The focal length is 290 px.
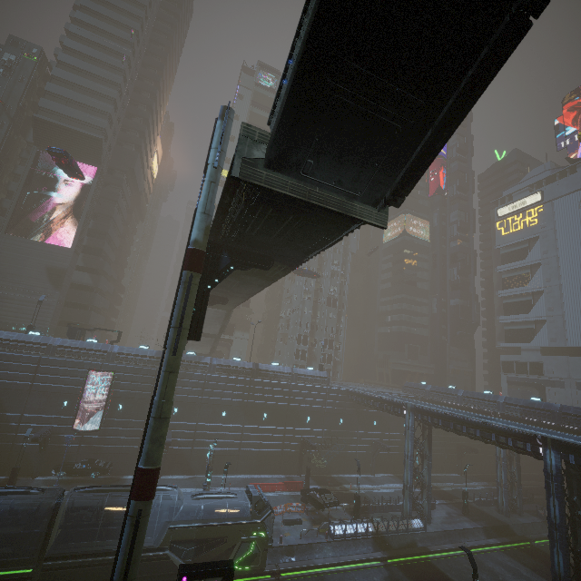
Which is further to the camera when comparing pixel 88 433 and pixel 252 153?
pixel 88 433

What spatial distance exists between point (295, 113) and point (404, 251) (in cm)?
7434

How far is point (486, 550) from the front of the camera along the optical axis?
95.8 feet

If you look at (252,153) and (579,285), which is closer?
(252,153)

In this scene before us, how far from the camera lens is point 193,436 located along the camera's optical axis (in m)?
36.2

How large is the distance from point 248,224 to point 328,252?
55.8m

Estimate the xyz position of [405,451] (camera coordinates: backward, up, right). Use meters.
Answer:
(-32.66, -18.11, 12.91)

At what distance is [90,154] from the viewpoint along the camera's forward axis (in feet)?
154

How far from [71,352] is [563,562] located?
46772 millimetres

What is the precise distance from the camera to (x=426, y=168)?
952 cm

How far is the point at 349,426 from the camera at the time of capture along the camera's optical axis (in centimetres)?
4441

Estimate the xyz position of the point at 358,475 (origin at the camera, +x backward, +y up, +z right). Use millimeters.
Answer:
(-43062, -27385, 10025)

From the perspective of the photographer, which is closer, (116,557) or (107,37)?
(116,557)

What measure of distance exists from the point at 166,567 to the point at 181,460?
17.7 metres

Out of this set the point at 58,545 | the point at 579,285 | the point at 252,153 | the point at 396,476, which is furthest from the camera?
the point at 579,285

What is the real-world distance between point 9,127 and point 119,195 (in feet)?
58.3

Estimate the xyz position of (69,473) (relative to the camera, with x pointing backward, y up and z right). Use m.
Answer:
(-29.45, -18.55, -22.41)

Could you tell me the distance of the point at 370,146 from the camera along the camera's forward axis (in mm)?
8648

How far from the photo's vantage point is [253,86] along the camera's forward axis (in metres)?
68.7

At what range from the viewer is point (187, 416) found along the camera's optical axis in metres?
36.6

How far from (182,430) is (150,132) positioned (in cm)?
5664

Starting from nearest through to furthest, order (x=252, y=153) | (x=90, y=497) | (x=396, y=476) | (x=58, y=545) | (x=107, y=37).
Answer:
1. (x=252, y=153)
2. (x=58, y=545)
3. (x=90, y=497)
4. (x=396, y=476)
5. (x=107, y=37)

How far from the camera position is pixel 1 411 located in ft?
99.9
